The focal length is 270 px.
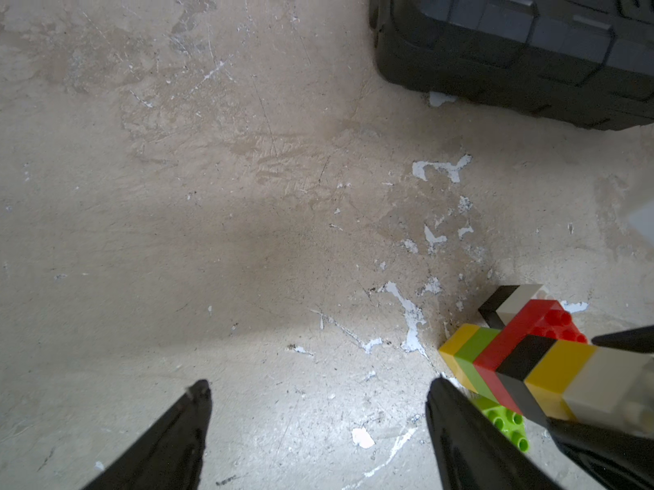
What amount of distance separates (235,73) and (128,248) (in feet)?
0.486

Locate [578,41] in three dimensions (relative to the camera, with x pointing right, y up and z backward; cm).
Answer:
(17.7, 13.5, -19.2)

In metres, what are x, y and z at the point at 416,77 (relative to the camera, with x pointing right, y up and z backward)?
(0.072, 0.127, -0.221)

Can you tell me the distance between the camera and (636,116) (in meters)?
0.243

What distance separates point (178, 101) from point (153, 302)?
0.458 ft

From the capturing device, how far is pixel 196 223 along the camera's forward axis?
19.7 centimetres

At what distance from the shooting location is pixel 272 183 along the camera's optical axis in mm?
211

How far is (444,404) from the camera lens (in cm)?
8.7

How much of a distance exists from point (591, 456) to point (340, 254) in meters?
0.158

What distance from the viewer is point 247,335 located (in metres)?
0.192

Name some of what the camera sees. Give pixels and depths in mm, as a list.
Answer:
- giraffe (531, 360): 149 mm

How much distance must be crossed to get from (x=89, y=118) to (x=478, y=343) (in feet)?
1.015

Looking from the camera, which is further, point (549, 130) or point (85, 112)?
point (549, 130)

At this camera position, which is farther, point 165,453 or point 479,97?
point 479,97

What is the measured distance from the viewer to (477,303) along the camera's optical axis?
0.752ft

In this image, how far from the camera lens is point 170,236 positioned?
19.2 centimetres

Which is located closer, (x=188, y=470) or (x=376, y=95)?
(x=188, y=470)

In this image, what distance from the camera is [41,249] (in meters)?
0.177
